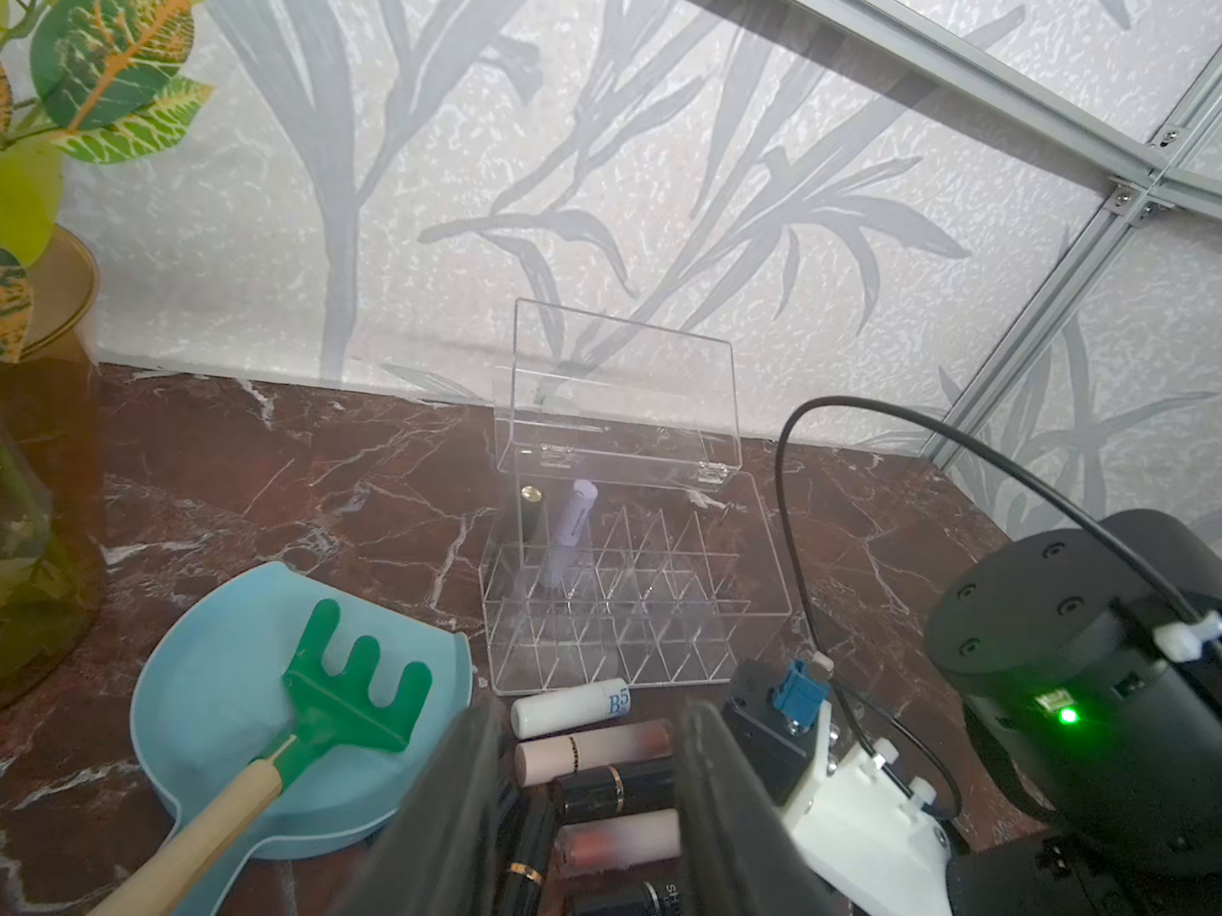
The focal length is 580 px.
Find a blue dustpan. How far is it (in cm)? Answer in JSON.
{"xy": [211, 698], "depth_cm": 27.6}
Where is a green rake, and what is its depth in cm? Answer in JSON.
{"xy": [354, 687], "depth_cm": 28.7}
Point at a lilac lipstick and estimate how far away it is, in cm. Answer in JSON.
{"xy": [569, 528], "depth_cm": 37.1}
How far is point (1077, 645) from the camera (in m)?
0.14
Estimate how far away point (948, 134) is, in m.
0.58
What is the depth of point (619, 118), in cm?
48.2
